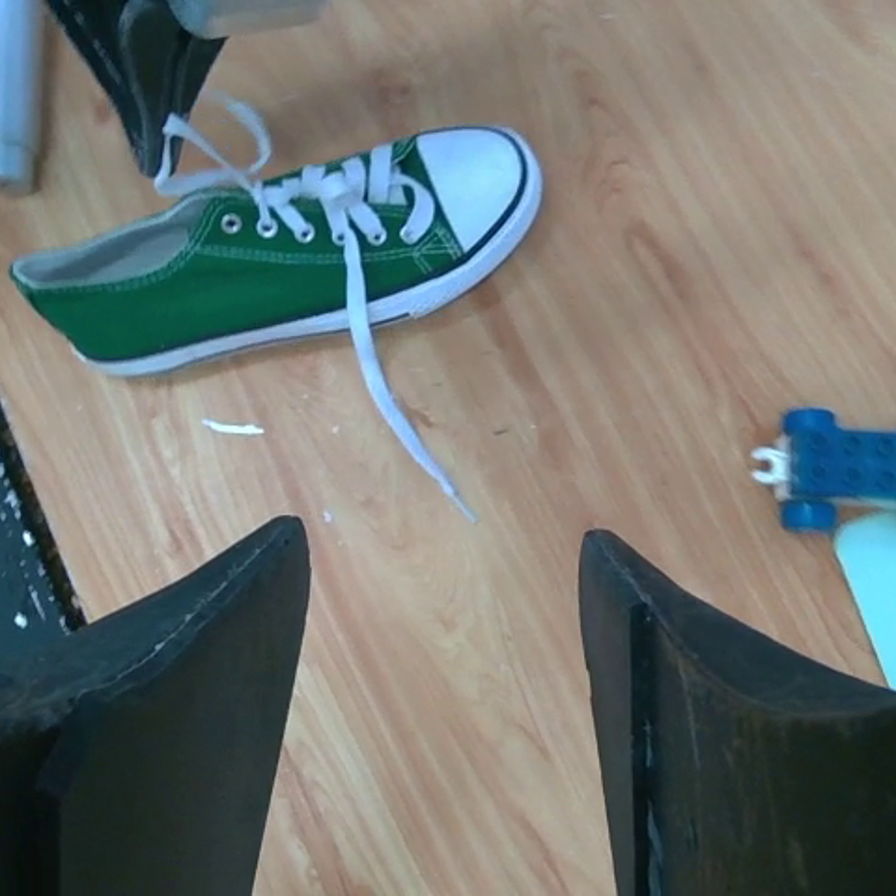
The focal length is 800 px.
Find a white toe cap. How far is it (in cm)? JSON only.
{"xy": [471, 157], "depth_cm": 41.4}
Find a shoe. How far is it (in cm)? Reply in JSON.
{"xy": [323, 251], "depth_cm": 39.4}
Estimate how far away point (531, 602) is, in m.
0.42
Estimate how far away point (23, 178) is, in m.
0.44
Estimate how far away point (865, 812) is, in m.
0.05
